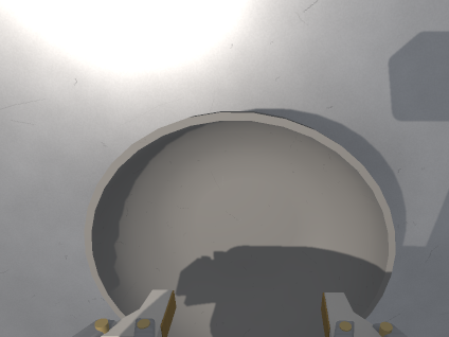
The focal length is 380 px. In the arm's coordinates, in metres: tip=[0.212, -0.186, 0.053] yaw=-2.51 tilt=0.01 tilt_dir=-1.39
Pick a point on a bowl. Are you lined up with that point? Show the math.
Bowl: pixel (239, 233)
Going straight down, the gripper lands at: (253, 235)
Gap right in the picture ~ -0.007 m
Gap up in the picture ~ 0.000 m
Picture right, in the arm's axes = (cos(yaw), sin(yaw)) = (cos(-2.51), sin(-2.51)) = (-0.807, -0.590)
Picture up, in the arm's axes = (-sin(yaw), cos(yaw)) = (0.590, -0.807)
Move = gap right * picture right + gap up * picture up = -0.007 * (-0.807, -0.590) + 0.000 * (0.590, -0.807) = (0.006, 0.004) m
New position = tip + move = (0.212, -0.186) + (0.006, 0.004) = (0.218, -0.182) m
Distance to move = sqrt(0.006**2 + 0.004**2) = 0.007 m
Lined up (within 0.02 m)? 0.007 < 0.02, so yes
